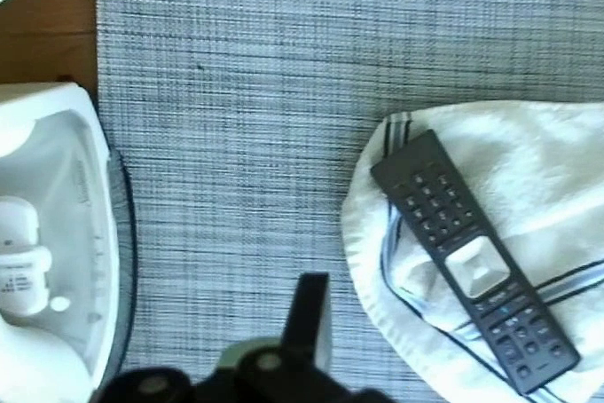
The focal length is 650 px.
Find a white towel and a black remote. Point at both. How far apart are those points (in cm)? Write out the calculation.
White towel: at (553, 158), depth: about 43.6 cm
Black remote: at (419, 178), depth: about 43.0 cm
Gap in the image plane: about 9.1 cm
Depth gap = 43.6 - 43.0 = 0.6 cm
Total distance = sqrt(gap in the image plane^2 + depth gap^2) = sqrt(9.1^2 + 0.6^2) = 9.1 cm
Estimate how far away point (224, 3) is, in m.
0.449
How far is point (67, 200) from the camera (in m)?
0.428
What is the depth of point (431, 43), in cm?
45.5
